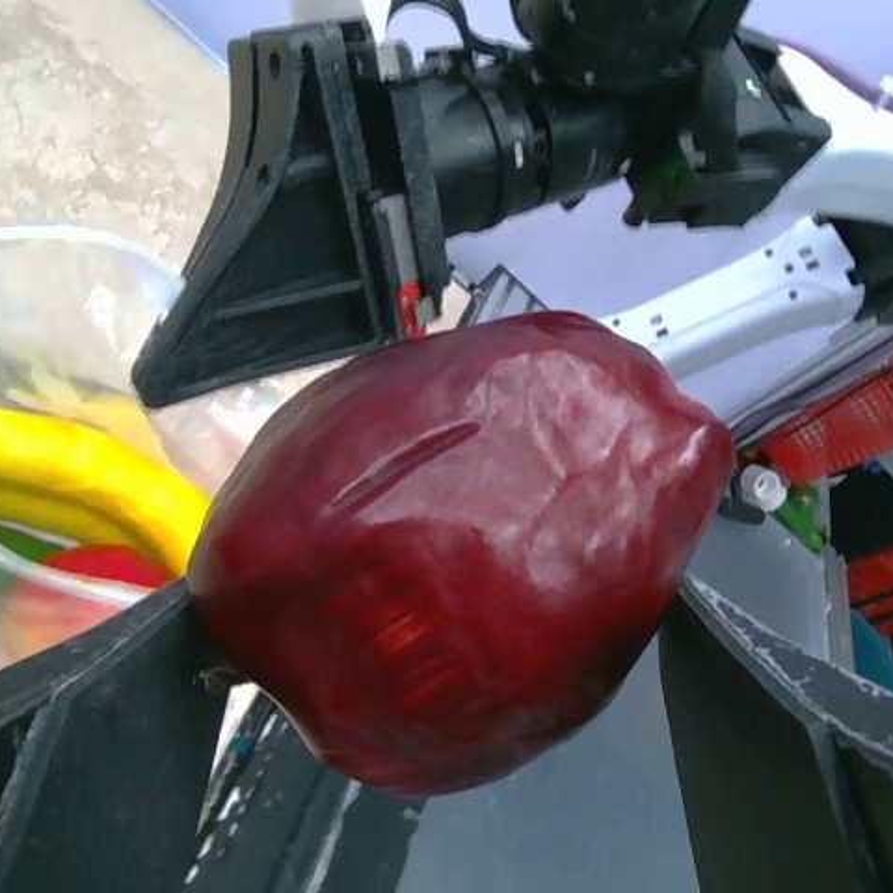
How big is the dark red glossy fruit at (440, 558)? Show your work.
Actual size ≈ 7.6 cm
Endpoints: (287, 712), (648, 351)
Size in pixels = √((648 - 287)² + (712 - 351)²) = 511 px
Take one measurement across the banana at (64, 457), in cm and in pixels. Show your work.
Actual size ≈ 3.6 cm
Endpoints: (46, 501), (79, 422)
Size in pixels = √((79 - 46)² + (501 - 422)²) = 86 px
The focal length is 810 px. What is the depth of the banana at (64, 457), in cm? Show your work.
Depth = focal length · actual size / size in pixels = 810 · 3.6 / 86 = 33.9 cm
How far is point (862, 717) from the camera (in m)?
0.080
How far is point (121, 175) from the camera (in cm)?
59.0
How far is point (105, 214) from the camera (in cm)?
56.3
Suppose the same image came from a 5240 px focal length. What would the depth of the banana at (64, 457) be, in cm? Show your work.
Depth = focal length · actual size / size in pixels = 5240 · 3.6 / 86 = 219.3 cm
